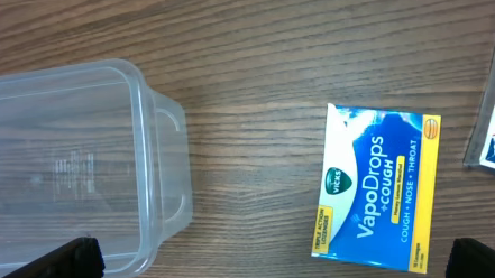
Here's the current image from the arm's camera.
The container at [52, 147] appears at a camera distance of 33.6 centimeters.
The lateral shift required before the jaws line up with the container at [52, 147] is 20.3 centimeters to the left.
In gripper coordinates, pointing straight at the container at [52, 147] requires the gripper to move down.
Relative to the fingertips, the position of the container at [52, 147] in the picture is higher.
